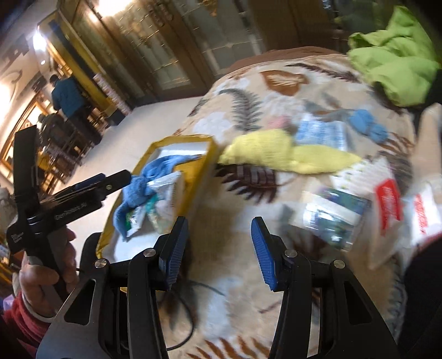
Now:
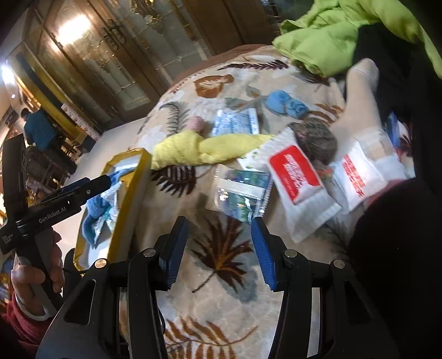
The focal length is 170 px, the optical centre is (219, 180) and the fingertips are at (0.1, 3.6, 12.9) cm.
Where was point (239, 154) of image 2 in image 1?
[332, 171]
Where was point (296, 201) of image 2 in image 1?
[382, 232]
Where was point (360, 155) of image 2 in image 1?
[430, 198]
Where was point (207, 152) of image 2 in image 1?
[299, 160]
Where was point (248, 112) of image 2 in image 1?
[335, 124]
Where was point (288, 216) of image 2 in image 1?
[374, 245]
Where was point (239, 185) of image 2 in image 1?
[333, 205]
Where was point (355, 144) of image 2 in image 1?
[427, 186]
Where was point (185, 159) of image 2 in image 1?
[273, 162]
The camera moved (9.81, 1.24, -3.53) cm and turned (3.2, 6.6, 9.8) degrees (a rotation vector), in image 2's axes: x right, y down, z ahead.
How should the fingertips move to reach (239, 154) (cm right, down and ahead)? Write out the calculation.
Match in image 1: (332, 171)
Lens distortion: too large to triangulate
Depth by eye ≈ 25.4 cm
Right of the camera ≈ 3.1 cm
Down from the camera ≈ -4.0 cm
Offset = (right, down, depth) - fingertips = (3.1, -4.0, 25.4) - (0.1, 3.6, 12.9) = (3.0, -7.6, 12.5) cm
Would the fingertips close on that exact spot? no
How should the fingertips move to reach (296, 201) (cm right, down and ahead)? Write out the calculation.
Match in image 1: (382, 232)
Lens distortion: too large to triangulate
Depth by eye ≈ 17.1 cm
Right of the camera ≈ 8.3 cm
Down from the camera ≈ 2.3 cm
Offset = (right, down, depth) - fingertips = (8.3, 2.3, 17.1) - (0.1, 3.6, 12.9) = (8.2, -1.3, 4.2) cm
Would the fingertips close on that exact spot? no
